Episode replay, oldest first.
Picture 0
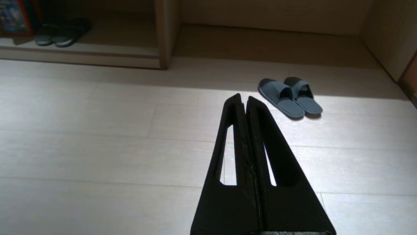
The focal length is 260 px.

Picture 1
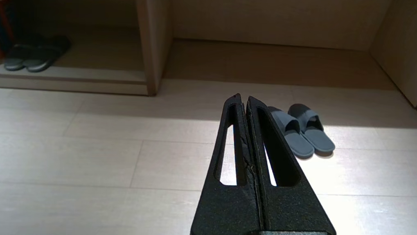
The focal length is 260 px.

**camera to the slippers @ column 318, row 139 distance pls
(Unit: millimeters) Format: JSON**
{"value_mm": 974}

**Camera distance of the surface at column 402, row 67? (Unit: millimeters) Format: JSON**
{"value_mm": 1215}

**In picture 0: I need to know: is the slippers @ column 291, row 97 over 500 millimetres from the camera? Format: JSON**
{"value": true}

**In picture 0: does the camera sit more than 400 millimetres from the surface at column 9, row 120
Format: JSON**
{"value": true}

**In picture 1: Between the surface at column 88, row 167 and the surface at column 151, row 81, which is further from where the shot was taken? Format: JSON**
{"value": "surface at column 151, row 81"}

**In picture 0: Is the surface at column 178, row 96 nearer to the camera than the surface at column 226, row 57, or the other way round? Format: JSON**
{"value": "surface at column 178, row 96"}

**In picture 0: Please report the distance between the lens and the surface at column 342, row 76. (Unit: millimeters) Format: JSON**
{"value_mm": 1316}

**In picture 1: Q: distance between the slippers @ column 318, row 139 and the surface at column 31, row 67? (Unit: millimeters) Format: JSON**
{"value_mm": 1181}

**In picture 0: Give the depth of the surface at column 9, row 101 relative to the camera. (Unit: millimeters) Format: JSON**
{"value_mm": 1104}

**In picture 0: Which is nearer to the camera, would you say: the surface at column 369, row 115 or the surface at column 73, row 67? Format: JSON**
{"value": "surface at column 369, row 115"}

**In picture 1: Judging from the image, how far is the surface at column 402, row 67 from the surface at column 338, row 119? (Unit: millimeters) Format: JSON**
{"value_mm": 488}

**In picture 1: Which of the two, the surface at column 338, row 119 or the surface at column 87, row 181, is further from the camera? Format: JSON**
{"value": "surface at column 338, row 119"}

